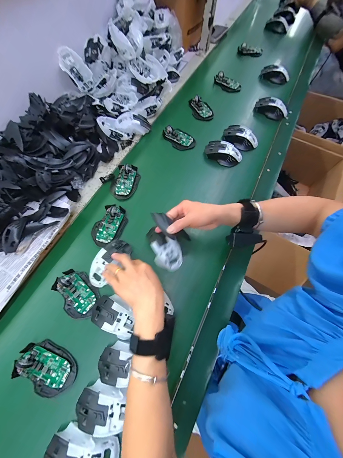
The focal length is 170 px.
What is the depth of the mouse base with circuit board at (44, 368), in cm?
32.8
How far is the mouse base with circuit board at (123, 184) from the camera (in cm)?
49.9
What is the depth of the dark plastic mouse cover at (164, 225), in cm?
36.6
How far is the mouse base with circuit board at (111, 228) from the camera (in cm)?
45.0
